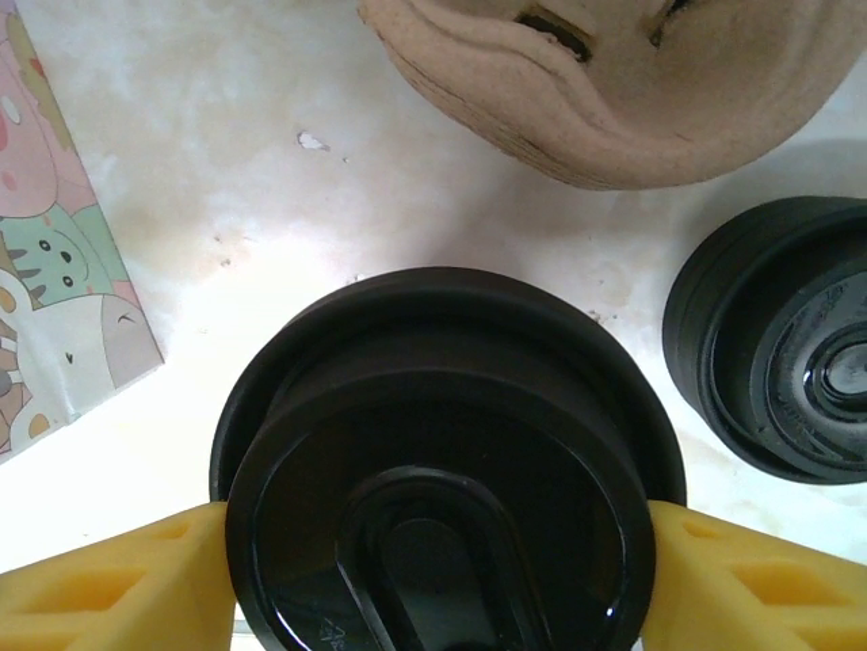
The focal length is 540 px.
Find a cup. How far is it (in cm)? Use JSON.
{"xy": [787, 360], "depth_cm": 14.8}
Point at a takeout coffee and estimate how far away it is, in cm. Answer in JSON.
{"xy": [434, 475], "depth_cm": 8.0}
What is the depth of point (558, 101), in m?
0.104
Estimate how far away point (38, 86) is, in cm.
18.6
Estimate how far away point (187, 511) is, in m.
0.087
